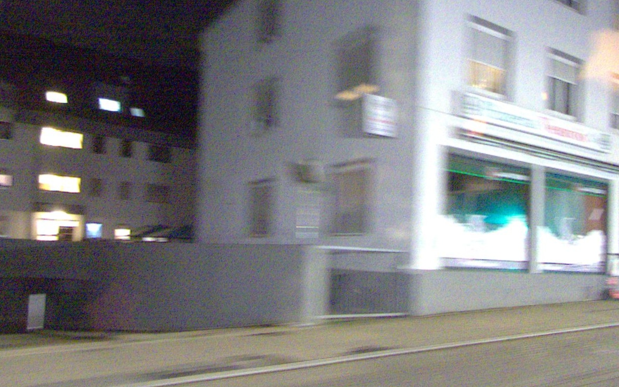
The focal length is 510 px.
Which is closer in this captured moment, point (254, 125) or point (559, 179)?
point (559, 179)

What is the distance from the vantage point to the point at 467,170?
13.2 metres

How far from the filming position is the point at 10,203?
29649mm

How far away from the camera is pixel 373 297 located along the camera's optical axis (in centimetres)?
1159

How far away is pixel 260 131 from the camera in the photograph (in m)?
16.5

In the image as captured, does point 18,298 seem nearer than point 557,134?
No

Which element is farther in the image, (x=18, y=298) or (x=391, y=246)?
(x=18, y=298)

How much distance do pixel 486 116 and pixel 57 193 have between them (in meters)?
27.6

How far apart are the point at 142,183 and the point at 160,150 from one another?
2775 mm

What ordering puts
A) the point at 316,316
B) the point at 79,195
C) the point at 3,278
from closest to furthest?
the point at 316,316
the point at 3,278
the point at 79,195

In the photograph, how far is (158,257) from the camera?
51.6ft

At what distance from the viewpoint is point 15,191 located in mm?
29837

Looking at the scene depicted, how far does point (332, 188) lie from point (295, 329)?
550 centimetres

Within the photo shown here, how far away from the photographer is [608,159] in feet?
50.6

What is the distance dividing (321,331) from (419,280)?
3174mm

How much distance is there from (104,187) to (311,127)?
23536mm

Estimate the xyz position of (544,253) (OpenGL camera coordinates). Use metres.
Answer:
(5.96, -1.49, -13.67)

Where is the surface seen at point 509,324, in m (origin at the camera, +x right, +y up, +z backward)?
(3.56, -2.27, -9.45)

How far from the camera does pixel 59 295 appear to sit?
79.6 ft

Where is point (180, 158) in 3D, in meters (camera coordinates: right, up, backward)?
(-9.35, 2.43, -36.59)

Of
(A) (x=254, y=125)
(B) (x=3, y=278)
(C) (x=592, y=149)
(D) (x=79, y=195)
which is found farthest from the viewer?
(D) (x=79, y=195)

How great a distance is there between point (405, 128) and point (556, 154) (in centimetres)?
467

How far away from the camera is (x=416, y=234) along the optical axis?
10.8 metres
